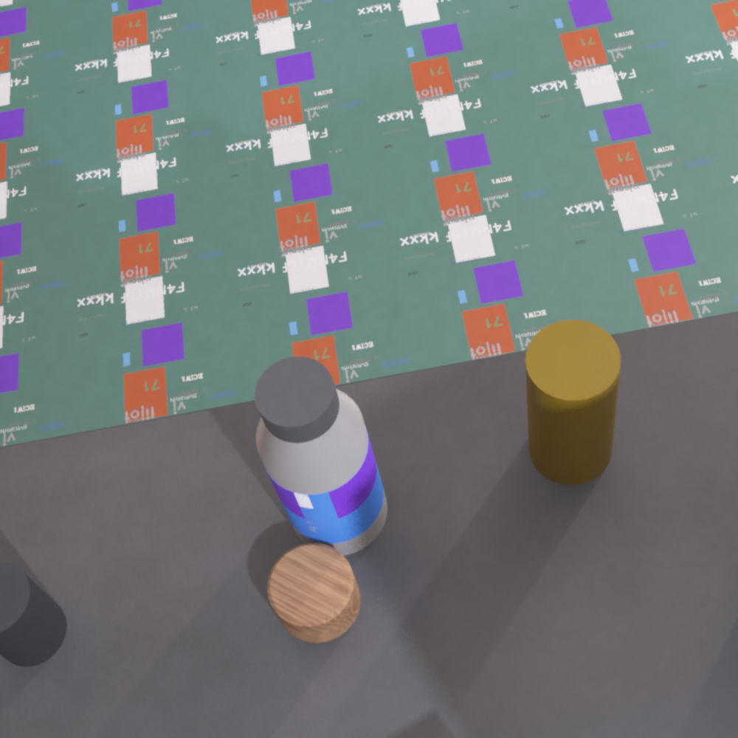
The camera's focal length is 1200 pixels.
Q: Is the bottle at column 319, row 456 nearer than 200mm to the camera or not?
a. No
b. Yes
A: a. No
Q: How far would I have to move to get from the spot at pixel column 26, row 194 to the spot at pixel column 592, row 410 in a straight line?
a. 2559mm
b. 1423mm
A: b. 1423mm
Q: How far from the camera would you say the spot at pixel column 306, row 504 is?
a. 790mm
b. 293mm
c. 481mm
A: c. 481mm
